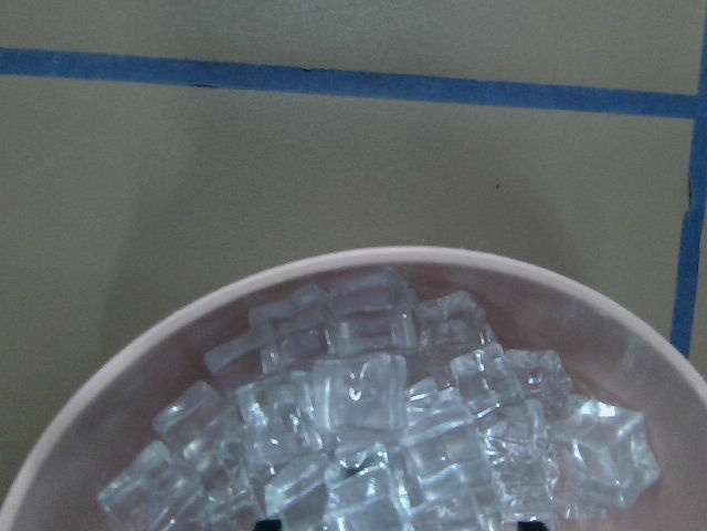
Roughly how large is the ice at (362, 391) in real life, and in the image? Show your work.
True size: about 2.8 cm
Endpoints: (314, 393), (403, 391)
Size in the image = sqrt((403 - 314)^2 + (393 - 391)^2) = 89 px
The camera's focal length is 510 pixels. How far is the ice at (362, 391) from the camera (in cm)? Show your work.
Depth = focal length * true size / size in the image = 510 * 2.8 / 89 = 16.0 cm
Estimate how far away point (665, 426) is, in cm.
14.7
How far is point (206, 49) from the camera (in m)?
0.200
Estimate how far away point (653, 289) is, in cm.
22.5
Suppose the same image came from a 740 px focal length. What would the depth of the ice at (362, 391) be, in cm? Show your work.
Depth = focal length * true size / size in the image = 740 * 2.8 / 89 = 23.3 cm
